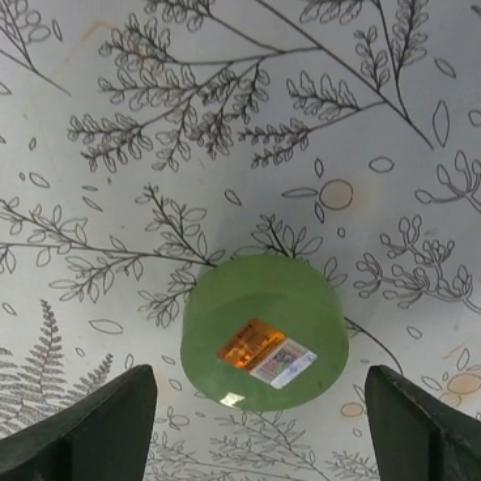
The estimated depth of the orange sticker from the camera is 145 millimeters.
